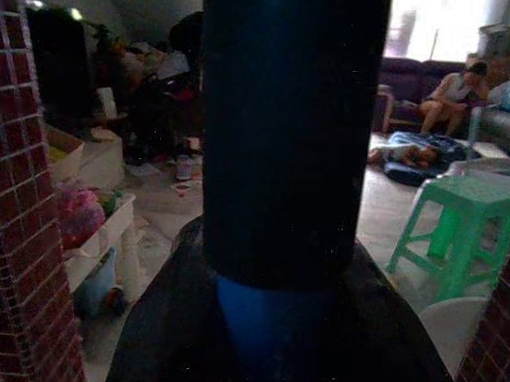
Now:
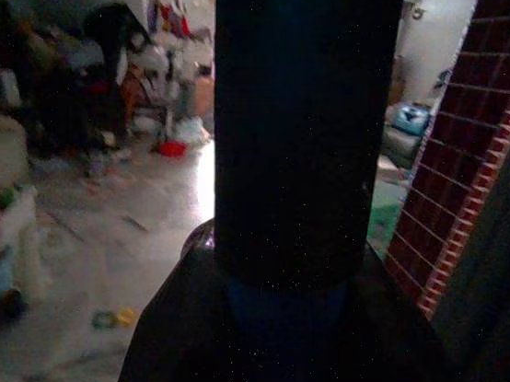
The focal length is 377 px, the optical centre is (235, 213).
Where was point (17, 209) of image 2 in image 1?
[118, 214]
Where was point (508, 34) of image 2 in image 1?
out of view
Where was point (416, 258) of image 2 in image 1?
out of view
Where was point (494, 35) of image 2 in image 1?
out of view
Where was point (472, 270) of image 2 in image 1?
out of view
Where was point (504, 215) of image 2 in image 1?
out of view
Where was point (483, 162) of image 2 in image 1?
out of view
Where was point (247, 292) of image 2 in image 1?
on the gripper
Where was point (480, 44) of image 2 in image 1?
out of view
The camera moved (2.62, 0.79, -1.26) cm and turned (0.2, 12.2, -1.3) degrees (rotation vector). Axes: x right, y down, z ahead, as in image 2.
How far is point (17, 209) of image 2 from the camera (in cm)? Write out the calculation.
Same point in image 1: (118, 214)
Lens distortion: small
Without the rotation = (118, 214) rotated by (-0.2, -12.2, 1.3) degrees = (22, 212)
Shift in x = 22 − 17 = 5 px, too small to triangulate
Estimated depth ≈ 105.1 cm
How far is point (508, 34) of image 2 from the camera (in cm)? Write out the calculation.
Same point in image 1: out of view, so can't triangulate
Estimated depth ≈ 53.4 cm
